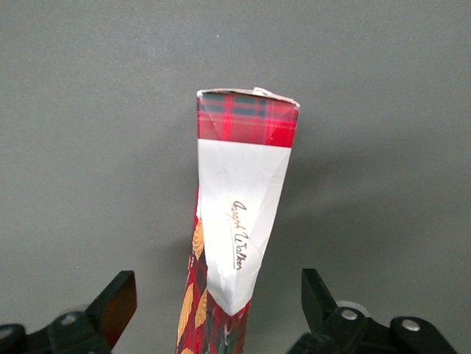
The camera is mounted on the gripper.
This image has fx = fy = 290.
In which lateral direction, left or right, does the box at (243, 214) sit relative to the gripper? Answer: right
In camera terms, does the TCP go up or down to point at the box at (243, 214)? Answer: up
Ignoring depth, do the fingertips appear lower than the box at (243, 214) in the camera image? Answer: yes
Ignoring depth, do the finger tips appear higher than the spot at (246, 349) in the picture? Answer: yes
